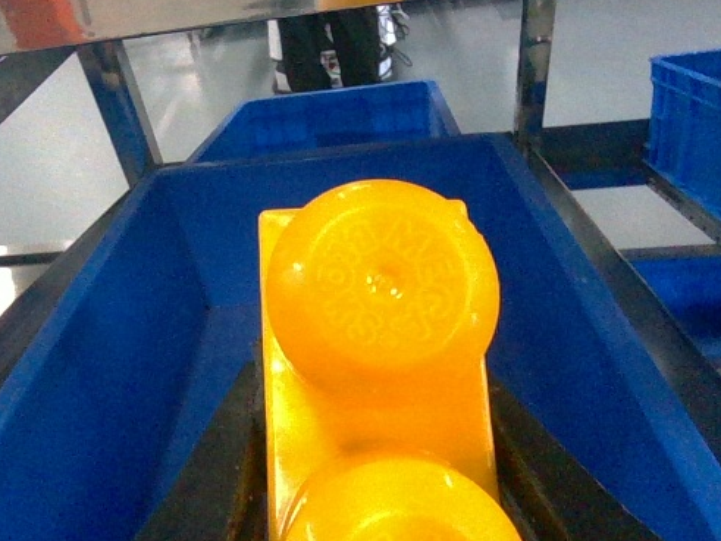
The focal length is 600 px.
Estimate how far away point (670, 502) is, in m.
0.248
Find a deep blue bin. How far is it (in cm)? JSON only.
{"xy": [707, 128], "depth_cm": 76.6}
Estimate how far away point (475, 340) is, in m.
0.068
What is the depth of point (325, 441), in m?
0.074
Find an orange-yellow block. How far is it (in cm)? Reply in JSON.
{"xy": [379, 284], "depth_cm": 6.7}
